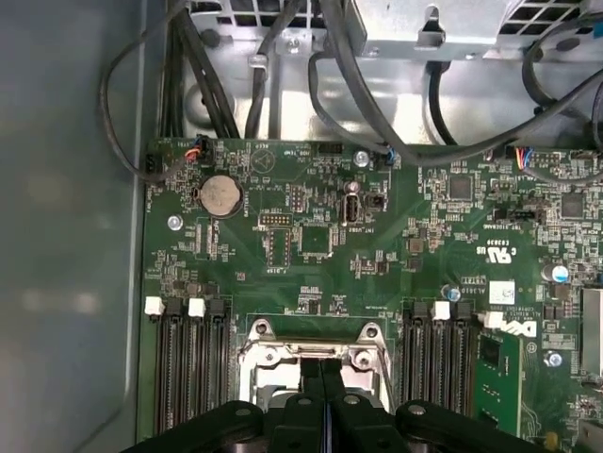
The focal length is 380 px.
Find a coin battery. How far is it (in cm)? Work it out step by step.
Pixel: (219, 195)
Opposite edges: (205, 180), (234, 209)
Size in pixels = sqrt((234 - 205)^2 + (209 - 180)^2) = 41 px
Actual size ≈ 2.0 cm
Distance = focal length * actual size / size in pixels = 380 * 2.0 / 41 = 18.5 cm
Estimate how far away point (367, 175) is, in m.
0.19
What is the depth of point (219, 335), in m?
0.19
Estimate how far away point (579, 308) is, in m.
0.19
